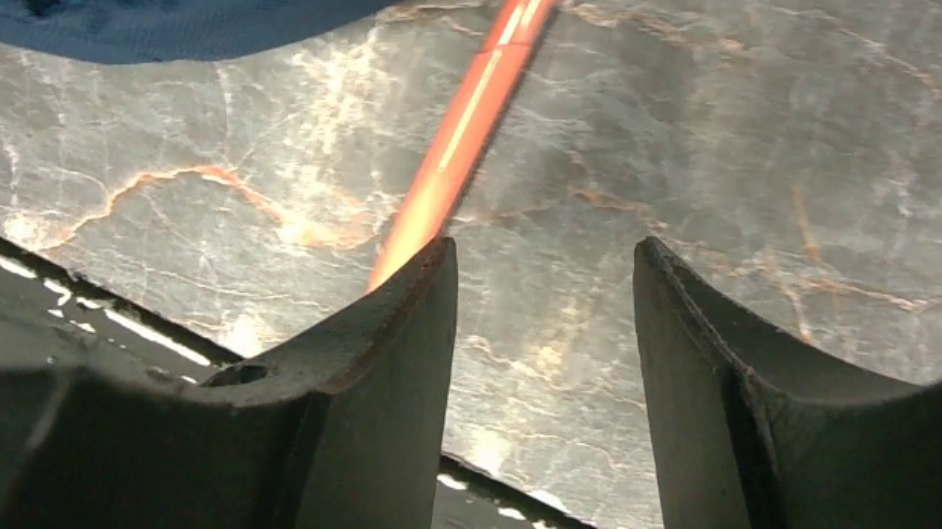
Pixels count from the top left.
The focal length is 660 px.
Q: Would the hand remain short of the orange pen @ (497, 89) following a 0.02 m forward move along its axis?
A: yes
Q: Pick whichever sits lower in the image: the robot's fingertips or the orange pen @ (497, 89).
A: the robot's fingertips
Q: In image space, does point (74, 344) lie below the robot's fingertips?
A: yes
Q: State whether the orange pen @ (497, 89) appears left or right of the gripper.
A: left
